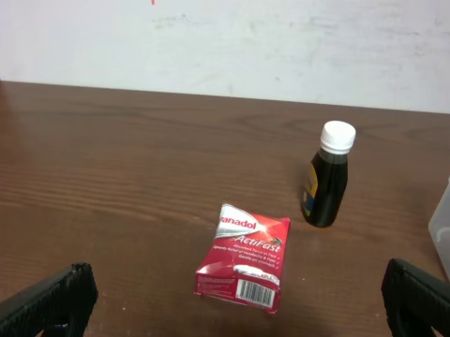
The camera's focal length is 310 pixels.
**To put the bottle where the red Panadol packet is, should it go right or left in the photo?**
Left

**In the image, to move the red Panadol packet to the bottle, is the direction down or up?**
Up

